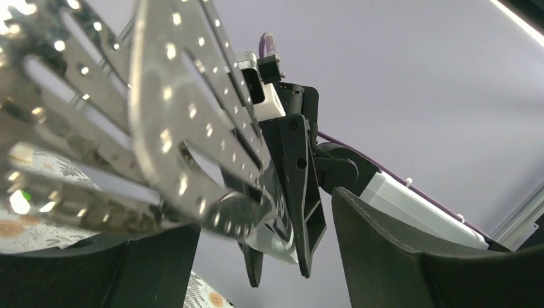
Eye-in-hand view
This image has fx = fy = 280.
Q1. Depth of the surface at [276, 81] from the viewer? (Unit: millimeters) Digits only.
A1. 247

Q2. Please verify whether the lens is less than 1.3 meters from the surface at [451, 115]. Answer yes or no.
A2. Yes

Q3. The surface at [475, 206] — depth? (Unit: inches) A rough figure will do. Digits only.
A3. 26

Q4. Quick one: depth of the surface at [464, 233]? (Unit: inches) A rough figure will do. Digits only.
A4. 13

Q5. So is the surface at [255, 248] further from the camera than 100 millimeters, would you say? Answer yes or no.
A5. Yes

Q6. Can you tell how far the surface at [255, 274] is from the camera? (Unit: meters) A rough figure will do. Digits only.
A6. 0.18

